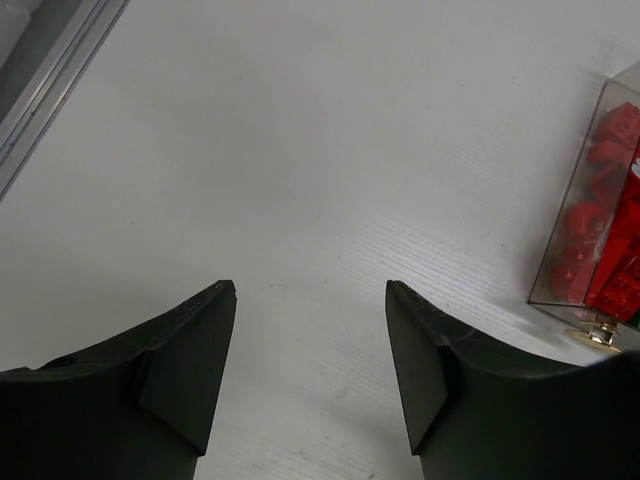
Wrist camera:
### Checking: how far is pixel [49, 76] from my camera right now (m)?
0.29 m.

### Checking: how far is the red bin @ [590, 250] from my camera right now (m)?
0.28 m.

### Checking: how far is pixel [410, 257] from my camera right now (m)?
0.31 m.

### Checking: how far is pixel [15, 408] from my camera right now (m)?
0.05 m.

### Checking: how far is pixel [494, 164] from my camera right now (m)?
0.33 m.

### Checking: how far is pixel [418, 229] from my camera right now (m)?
0.31 m.

